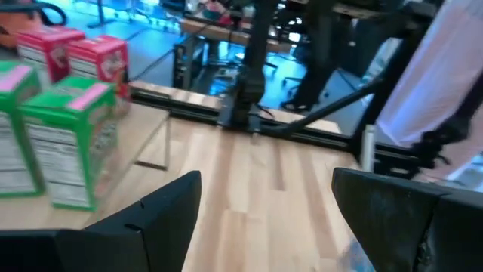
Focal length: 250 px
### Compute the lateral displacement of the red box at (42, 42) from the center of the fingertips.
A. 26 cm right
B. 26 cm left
B.

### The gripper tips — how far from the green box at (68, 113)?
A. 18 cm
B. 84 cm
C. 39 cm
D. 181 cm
A.

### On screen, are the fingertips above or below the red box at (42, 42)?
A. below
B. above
A.

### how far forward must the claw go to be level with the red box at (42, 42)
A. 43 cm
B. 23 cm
B.

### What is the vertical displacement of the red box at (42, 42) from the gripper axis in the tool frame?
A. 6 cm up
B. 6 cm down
A.

